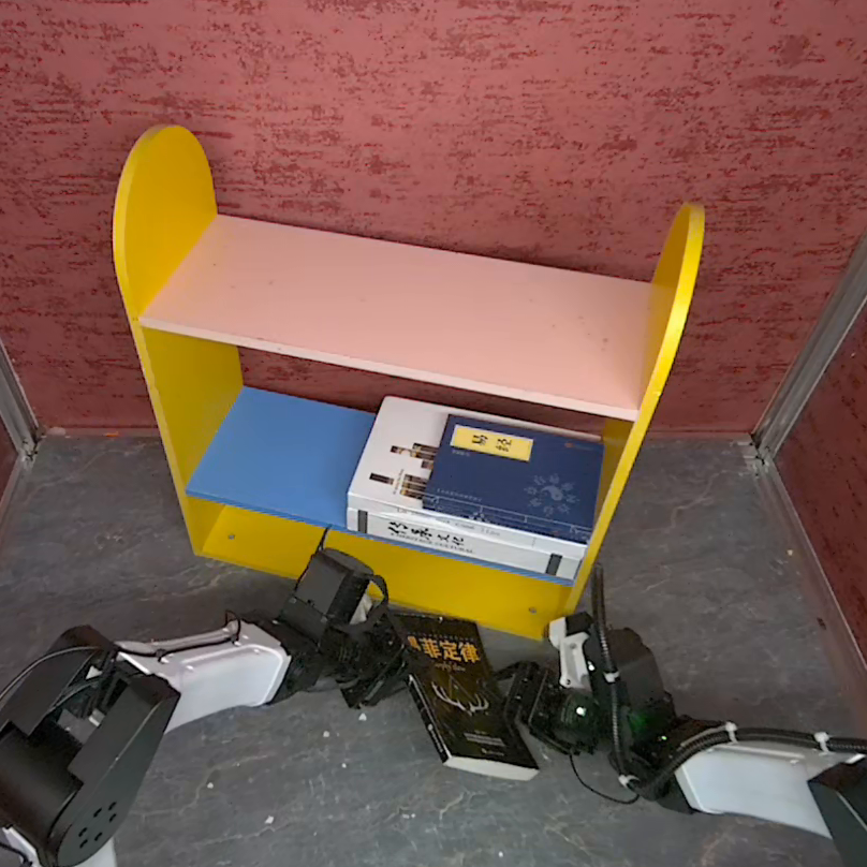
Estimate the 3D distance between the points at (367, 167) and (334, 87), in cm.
9.9
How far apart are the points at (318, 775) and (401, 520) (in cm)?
30.7
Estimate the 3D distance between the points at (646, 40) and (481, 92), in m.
0.179
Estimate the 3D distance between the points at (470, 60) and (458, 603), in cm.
64.2
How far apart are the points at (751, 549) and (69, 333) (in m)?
1.037
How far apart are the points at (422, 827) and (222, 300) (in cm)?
60.5
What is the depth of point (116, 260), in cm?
73.9
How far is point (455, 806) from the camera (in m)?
0.870
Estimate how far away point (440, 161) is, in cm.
92.9
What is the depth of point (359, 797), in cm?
87.7
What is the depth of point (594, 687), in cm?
75.6
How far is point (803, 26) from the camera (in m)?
0.829
